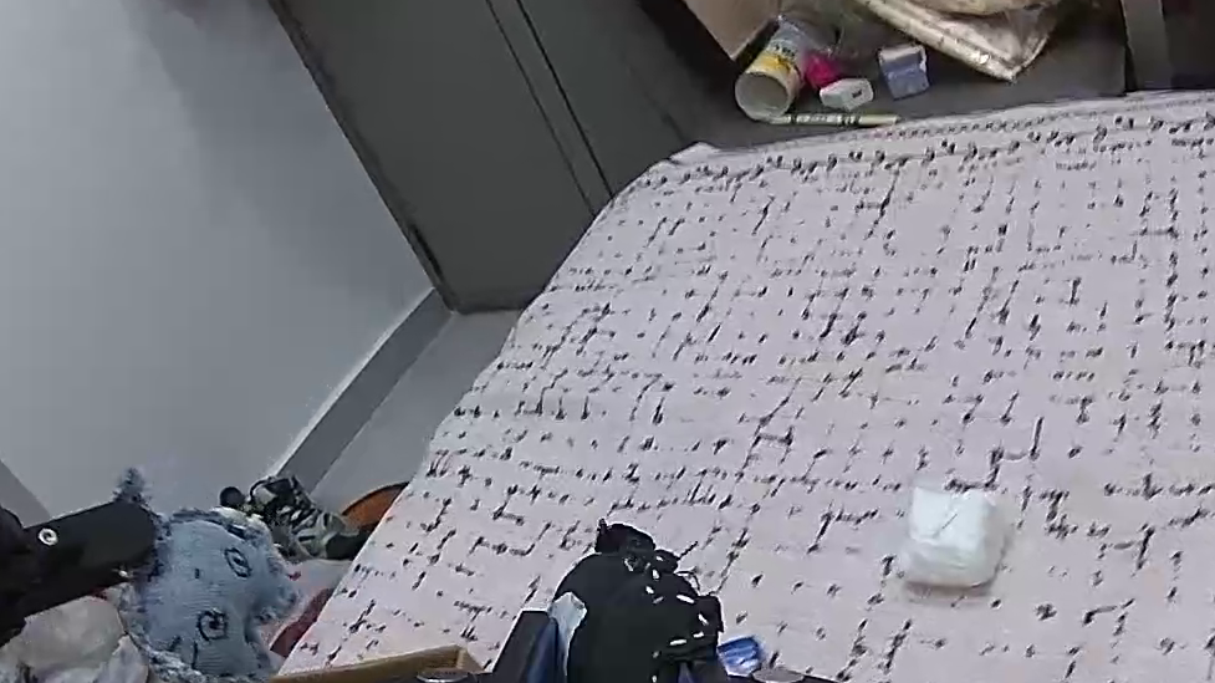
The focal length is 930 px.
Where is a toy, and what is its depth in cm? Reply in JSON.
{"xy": [209, 594], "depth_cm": 24.7}
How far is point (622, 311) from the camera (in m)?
0.677
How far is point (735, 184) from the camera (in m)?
0.757
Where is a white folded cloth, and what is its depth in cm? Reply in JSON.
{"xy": [955, 540], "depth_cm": 36.9}
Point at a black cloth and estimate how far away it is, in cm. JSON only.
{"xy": [634, 650], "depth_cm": 12.6}
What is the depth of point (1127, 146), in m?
0.556
